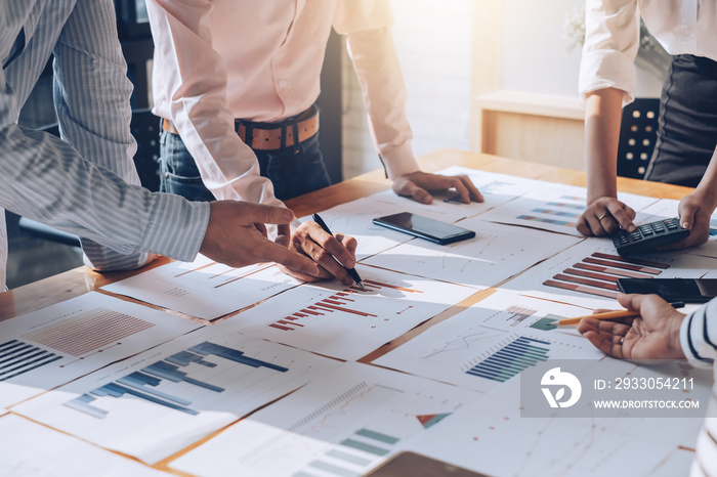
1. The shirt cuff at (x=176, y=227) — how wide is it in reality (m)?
0.07
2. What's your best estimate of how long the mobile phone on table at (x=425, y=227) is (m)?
0.15
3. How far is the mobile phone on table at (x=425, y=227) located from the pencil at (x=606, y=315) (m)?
0.44
